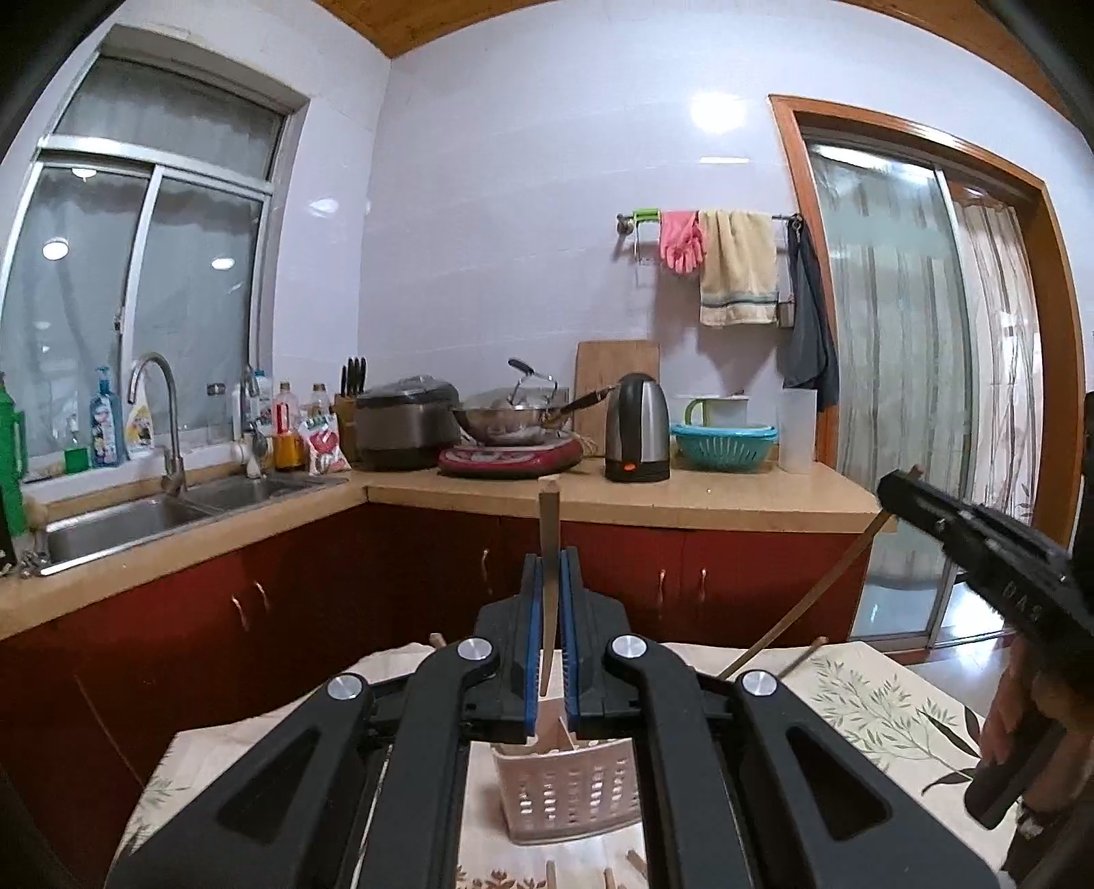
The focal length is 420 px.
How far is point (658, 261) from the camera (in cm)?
117.9
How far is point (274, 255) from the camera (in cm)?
115.6
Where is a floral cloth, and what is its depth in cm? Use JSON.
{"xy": [860, 683], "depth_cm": 40.8}
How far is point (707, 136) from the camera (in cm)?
103.4
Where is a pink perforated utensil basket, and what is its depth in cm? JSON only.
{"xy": [564, 788], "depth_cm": 25.2}
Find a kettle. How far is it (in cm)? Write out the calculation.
Pixel: (636, 436)
Edges: (606, 427), (669, 427)
Apparent size = 669 - 606 = 63 px
Physical size: about 14.0 cm
Distance from the camera = focal length * physical size / apparent size = 420 * 14.0 / 63 = 93.3 cm
